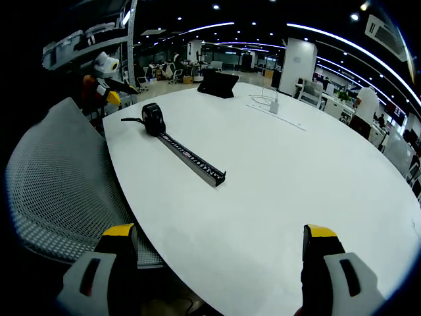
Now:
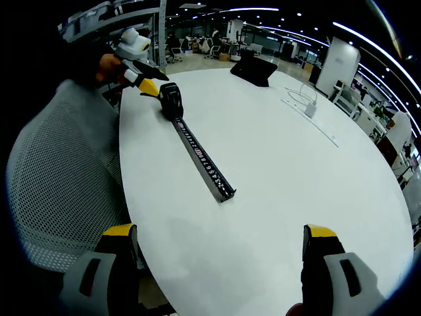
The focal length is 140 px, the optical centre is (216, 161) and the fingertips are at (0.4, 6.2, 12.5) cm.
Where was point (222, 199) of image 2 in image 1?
[217, 184]
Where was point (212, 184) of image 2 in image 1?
[205, 174]
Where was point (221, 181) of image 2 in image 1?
[211, 170]
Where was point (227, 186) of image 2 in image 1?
[217, 172]
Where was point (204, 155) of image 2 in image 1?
[192, 155]
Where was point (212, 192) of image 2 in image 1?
[205, 180]
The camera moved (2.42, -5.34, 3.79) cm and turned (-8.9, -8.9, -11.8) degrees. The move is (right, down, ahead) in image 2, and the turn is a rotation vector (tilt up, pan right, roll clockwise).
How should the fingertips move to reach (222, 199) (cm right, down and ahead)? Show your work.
Match in image 1: (217, 184)
Lens distortion: small
Without the rotation = (217, 184) rotated by (8.9, 8.9, 11.8) degrees = (236, 164)
Parallax in y = 164 - 199 = -35 px
Pixels from centre = 164 - 161 = 3 px
Depth = (focal length * move down - pixels from centre * move ahead) / parallax = (140 * (-5.34) - 3 * 3.79) / (-35) = (-747.6 - 11.37) / (-35) = -758.97 / (-35) = 21.7 cm
Right of the camera: about 1.1 cm
Down from the camera: about 6.1 cm
Offset = (right, down, depth) - fingertips = (1.1, 6.1, 21.7) - (0.4, 6.2, 12.5) = (0.7, -0.1, 9.2) cm
Is that point where the fingertips would close? no
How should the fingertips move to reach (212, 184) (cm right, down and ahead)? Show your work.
Match in image 1: (205, 174)
Lens distortion: small
Without the rotation = (205, 174) rotated by (8.9, 8.9, 11.8) degrees = (226, 152)
Parallax in y = 152 - 184 = -32 px
Pixels from centre = 152 - 161 = -9 px
Depth = (focal length * move down - pixels from centre * move ahead) / parallax = (140 * (-5.34) - (-9) * 3.79) / (-32) = (-747.6 - (-34.11)) / (-32) = -713.49 / (-32) = 22.3 cm
Right of the camera = (x - centre x) * depth / focal length = (212 - 216) * 22.3 / 140 = -0.6 cm
Down from the camera = (y - centre y) * depth / focal length = (184 - 161) * 22.3 / 140 = 3.7 cm
Offset = (right, down, depth) - fingertips = (-0.6, 3.7, 22.3) - (0.4, 6.2, 12.5) = (-1.0, -2.5, 9.8) cm
Is that point where the fingertips would close? no
